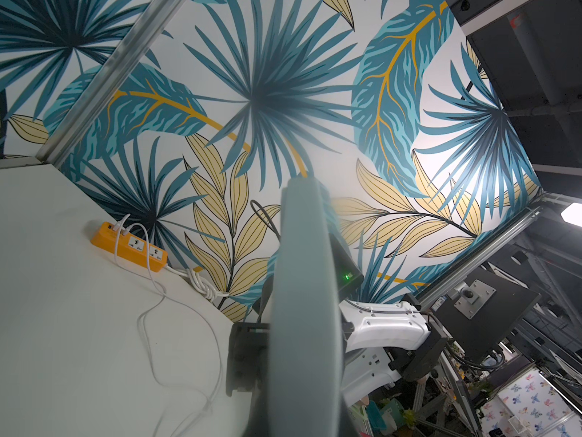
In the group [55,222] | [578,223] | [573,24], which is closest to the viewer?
[55,222]

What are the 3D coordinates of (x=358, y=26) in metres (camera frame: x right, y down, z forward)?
(0.162, -0.430, 0.578)

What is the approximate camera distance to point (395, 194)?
2.286ft

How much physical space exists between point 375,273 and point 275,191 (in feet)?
1.320

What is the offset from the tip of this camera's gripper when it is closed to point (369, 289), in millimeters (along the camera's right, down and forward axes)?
(252, 167, 695)

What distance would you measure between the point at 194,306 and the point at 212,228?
0.204 m

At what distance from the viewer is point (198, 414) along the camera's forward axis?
0.480 meters

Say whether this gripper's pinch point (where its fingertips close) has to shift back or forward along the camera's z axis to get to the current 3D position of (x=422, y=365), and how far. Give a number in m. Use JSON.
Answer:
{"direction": "forward", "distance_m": 0.294}

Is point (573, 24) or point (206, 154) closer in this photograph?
point (206, 154)

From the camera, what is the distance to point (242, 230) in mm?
721

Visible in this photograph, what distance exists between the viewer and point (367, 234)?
2.395 ft

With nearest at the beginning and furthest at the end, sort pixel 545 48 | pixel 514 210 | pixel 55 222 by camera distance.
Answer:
pixel 55 222 → pixel 514 210 → pixel 545 48

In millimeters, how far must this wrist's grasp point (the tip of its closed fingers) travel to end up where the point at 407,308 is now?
368

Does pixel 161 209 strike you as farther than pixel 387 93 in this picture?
Yes

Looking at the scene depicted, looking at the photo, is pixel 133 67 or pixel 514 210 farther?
pixel 514 210

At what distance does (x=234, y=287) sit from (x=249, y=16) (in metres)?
0.680

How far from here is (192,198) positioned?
69.1 centimetres

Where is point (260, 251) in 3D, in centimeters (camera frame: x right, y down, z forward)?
(-9.0, 9.2, 74.4)

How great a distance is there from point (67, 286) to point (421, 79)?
0.873 meters

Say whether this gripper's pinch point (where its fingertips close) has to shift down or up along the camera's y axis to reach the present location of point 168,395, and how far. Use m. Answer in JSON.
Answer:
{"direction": "down", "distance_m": 0.257}

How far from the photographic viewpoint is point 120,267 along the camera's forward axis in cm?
56.6

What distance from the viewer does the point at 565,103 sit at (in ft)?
6.070

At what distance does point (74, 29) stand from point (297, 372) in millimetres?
671

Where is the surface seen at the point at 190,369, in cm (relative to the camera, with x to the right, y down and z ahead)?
(-21.4, 30.1, 53.1)

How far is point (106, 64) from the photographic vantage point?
0.572m

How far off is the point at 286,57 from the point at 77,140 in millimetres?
563

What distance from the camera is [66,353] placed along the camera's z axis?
15.36 inches
